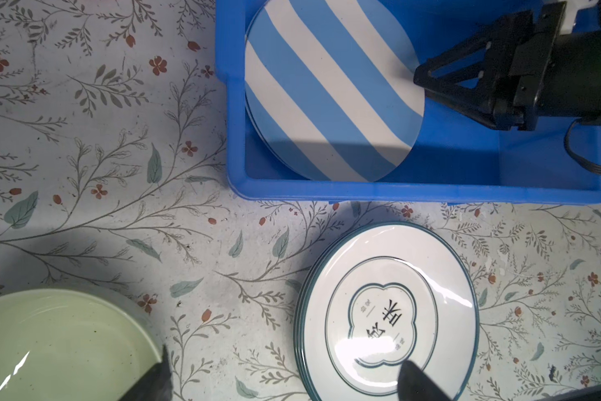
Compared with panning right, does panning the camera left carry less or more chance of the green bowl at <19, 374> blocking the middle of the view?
more
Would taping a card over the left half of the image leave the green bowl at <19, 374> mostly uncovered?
no
